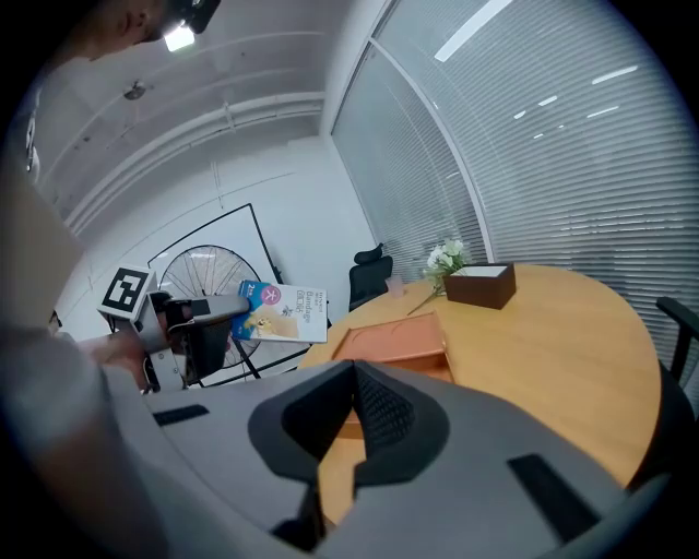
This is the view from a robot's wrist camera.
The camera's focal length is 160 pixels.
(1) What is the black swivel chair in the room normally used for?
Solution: It is normally used for sitting on, such as while working at a table.
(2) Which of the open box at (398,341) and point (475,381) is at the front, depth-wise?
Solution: point (475,381)
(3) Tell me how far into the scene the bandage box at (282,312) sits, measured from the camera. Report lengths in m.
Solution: 0.225 metres
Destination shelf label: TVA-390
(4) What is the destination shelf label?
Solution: TVA-390
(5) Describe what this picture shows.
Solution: A fisheye view from a gripper shows a wooden table with boxes and white flowers on it, another gripper holding a box of bandages, and a room with window blinds and a bicycle wheel in the background.
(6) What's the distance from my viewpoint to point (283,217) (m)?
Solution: 1.549 metres
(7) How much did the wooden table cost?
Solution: Can't tell from the photo.
